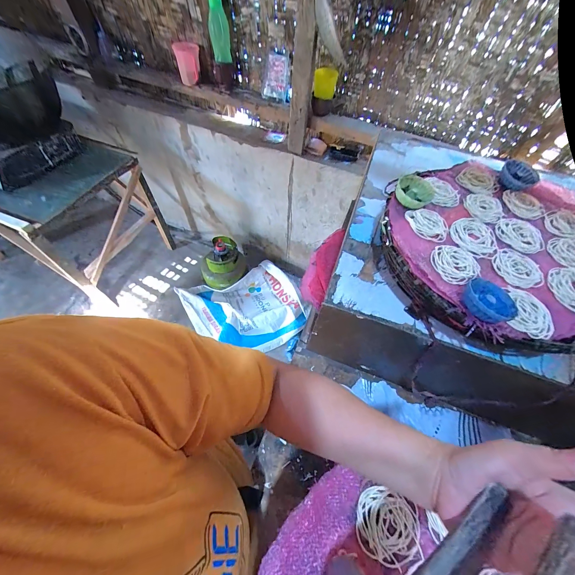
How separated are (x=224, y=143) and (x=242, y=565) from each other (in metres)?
1.217

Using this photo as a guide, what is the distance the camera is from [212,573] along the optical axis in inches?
7.89

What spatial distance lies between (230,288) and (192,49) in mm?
1022

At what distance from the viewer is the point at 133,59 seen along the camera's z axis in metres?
1.097

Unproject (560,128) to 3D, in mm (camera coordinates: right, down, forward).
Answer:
(795, -462, 737)

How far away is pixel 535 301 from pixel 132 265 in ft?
6.390

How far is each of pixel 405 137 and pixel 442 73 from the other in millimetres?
289

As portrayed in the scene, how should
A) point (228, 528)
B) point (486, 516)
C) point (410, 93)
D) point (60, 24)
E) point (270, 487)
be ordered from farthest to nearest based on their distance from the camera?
point (60, 24), point (410, 93), point (270, 487), point (228, 528), point (486, 516)

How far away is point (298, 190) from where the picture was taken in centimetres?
107.9

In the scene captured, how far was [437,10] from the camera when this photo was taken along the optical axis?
679 millimetres

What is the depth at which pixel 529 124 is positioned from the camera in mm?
756

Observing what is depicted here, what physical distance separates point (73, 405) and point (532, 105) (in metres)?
1.172

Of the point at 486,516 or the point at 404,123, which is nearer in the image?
the point at 486,516

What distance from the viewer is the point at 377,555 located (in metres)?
0.269

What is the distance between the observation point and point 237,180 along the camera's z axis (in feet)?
3.958

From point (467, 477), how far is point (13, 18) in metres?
2.119

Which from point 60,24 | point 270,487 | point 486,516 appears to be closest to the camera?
point 486,516

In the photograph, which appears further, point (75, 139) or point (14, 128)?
point (75, 139)

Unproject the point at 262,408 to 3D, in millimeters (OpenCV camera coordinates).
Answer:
(-26, 125, 261)

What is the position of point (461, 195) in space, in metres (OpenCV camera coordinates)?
(0.304, -0.161, 0.442)

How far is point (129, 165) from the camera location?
1.169 m

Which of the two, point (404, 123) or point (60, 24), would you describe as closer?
point (404, 123)

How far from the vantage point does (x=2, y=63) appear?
808 mm
